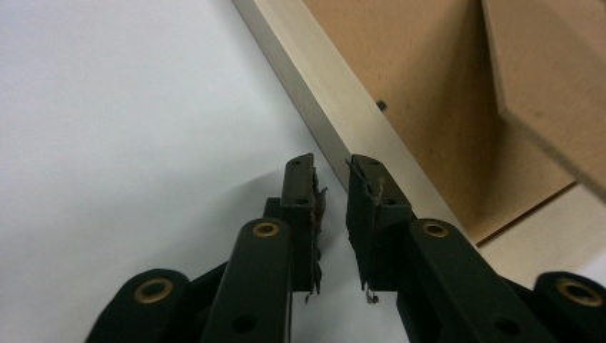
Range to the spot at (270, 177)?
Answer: 12.8 centimeters
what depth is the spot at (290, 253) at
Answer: 6.5 centimeters
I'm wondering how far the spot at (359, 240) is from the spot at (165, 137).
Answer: 9.2 centimeters
